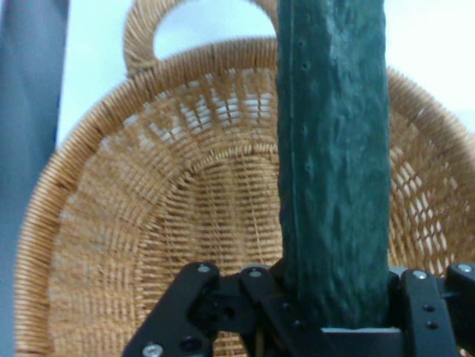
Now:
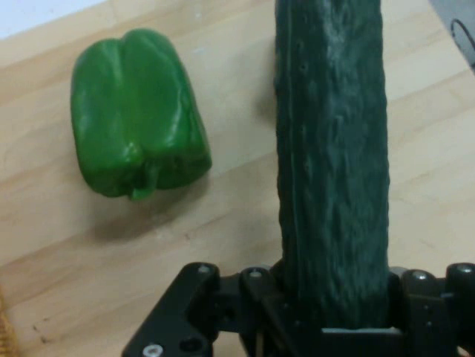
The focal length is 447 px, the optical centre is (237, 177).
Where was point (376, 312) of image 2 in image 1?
moved
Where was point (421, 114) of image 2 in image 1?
out of view
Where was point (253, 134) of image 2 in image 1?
out of view
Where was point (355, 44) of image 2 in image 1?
moved
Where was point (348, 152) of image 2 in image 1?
moved
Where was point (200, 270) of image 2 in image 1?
on the gripper
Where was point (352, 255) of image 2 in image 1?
moved
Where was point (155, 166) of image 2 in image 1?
out of view
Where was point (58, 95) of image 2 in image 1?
out of view
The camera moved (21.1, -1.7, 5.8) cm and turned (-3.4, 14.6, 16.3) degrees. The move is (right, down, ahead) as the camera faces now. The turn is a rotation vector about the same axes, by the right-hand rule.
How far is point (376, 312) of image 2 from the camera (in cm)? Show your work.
In image 1: it moved, so can't triangulate
Estimated depth ≈ 12.6 cm
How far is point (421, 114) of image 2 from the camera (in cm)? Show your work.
In image 1: out of view, so can't triangulate
Estimated depth ≈ 28.8 cm
